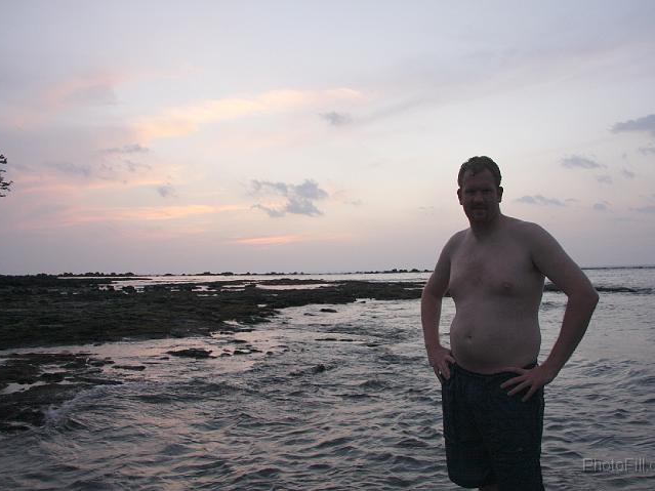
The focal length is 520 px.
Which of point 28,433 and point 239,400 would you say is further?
point 239,400

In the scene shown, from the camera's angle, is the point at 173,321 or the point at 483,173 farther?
the point at 173,321

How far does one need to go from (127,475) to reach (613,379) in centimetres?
948

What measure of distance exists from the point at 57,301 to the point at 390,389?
68.3 ft

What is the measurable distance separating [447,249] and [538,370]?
1.14 metres

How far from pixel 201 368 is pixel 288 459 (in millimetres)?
5650

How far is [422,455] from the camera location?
6297mm

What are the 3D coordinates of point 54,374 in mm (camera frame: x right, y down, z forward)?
(-5014, 2377, 9643)

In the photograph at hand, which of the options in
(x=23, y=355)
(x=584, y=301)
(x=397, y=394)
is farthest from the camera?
(x=23, y=355)

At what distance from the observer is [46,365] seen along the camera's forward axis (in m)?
10.8

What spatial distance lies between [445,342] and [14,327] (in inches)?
504

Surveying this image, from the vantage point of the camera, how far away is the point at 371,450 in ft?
21.2

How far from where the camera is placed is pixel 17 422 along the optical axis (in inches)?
273

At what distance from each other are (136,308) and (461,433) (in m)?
21.5

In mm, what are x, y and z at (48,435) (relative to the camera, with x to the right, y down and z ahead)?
(-3506, 2386, 6594)

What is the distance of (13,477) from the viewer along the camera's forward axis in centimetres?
529

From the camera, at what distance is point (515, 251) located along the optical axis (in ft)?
11.3

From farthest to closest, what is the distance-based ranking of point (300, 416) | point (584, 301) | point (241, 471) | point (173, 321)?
point (173, 321) → point (300, 416) → point (241, 471) → point (584, 301)

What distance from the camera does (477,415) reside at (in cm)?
347

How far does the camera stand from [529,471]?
3310mm

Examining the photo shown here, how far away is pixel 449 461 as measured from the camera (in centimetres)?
375

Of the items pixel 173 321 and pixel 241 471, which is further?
pixel 173 321

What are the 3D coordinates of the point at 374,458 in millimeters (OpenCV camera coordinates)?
(559, 2527, 6215)
